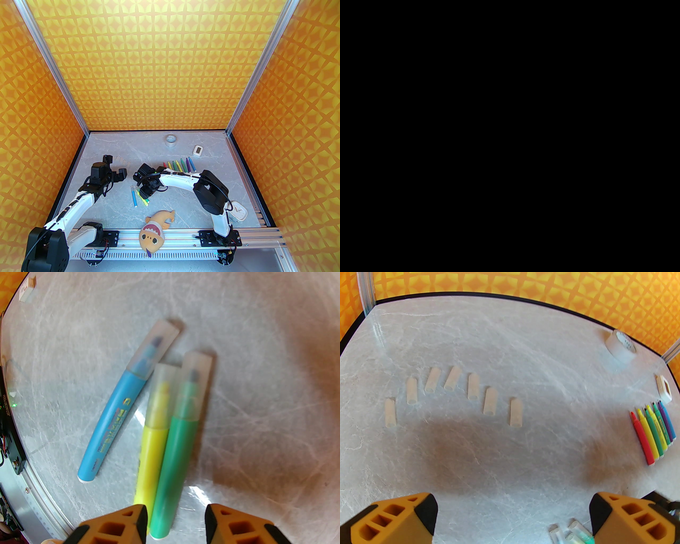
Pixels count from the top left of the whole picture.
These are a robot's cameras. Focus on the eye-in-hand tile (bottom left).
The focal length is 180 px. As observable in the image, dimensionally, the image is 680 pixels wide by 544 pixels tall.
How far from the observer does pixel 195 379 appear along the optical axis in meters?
0.10

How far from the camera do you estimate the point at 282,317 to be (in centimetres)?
8.1

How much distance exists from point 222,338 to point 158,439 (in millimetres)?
70

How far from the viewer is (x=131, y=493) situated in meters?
0.13

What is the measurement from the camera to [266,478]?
0.319 ft

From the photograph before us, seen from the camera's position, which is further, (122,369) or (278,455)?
(122,369)

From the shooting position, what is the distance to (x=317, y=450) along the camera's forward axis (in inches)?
3.34

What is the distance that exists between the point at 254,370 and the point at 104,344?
4.05 inches

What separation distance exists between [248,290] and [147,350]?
0.08 m

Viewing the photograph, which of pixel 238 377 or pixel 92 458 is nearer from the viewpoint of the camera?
pixel 238 377

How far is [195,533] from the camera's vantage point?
117mm

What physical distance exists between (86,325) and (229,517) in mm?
165

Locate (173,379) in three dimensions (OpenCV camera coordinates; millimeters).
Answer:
(1, -21, 97)

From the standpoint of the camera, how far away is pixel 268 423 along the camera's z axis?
0.09 meters

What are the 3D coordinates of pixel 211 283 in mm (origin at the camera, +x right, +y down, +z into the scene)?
(27, -90, 90)

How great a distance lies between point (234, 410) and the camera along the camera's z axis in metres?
0.10
